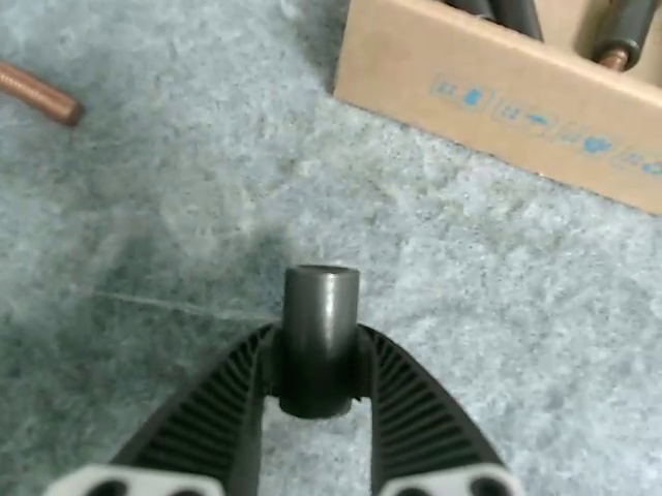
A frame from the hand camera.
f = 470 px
[request] whats closer to the camera the black sleeve @ column 322, row 326 or the surface at column 201, row 436
Reply in plain English.
[reply] The surface at column 201, row 436 is nearer.
[request] Camera-to-cardboard box @ column 497, row 102 range? Give it in centimeters. Reply in plain English.
[reply] Maybe 15.2 centimeters.
[request] Let me know the depth of the surface at column 193, row 29. Give it in centimeters. Reply in plain English.
[reply] About 17.7 centimeters from the camera.
[request] Taking depth into account, what's the distance between the black sleeve @ column 322, row 326 and the cardboard box @ column 497, row 102? Give it in centimeters. Reply in plain English.
[reply] roughly 9.5 centimeters
[request] How far apart, point to point, are the surface at column 325, row 235 and the surface at column 53, row 106? Give it in centimeters. Reply in plain English.
[reply] About 9.8 centimeters apart.
